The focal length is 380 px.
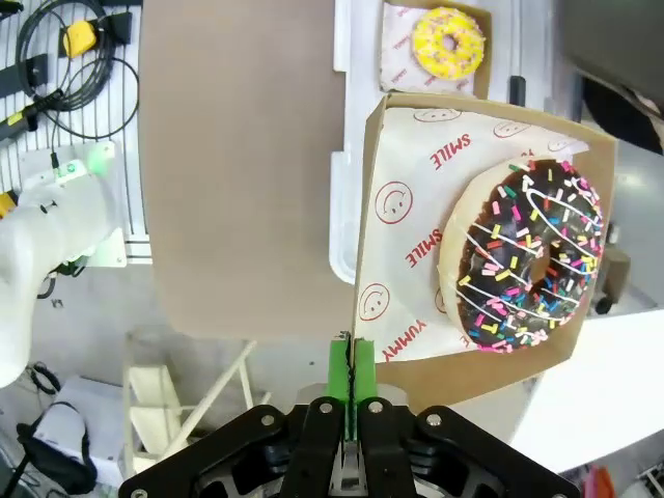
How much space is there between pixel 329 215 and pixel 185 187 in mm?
199

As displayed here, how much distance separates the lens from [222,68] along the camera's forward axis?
415 mm

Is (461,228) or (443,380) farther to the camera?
(443,380)

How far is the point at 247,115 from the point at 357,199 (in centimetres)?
18.0

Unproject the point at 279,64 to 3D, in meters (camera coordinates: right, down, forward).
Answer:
(-0.065, -0.238, 0.420)

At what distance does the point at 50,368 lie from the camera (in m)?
1.618

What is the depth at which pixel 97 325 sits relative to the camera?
1527mm

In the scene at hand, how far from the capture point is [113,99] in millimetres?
536

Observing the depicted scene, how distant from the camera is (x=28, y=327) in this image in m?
0.363

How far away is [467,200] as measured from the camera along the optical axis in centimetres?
14.6

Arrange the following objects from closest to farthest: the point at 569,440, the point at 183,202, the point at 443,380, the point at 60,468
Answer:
the point at 443,380, the point at 183,202, the point at 569,440, the point at 60,468

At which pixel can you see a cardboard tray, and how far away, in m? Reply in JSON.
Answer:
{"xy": [415, 260], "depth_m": 0.162}

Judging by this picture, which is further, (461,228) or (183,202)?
(183,202)

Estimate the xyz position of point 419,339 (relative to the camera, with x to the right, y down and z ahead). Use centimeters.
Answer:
(4.4, 4.1, 18.4)

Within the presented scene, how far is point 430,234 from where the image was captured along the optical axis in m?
0.158

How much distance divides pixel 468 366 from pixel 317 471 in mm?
144

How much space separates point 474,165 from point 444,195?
0.019 meters

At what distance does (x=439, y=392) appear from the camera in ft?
0.591
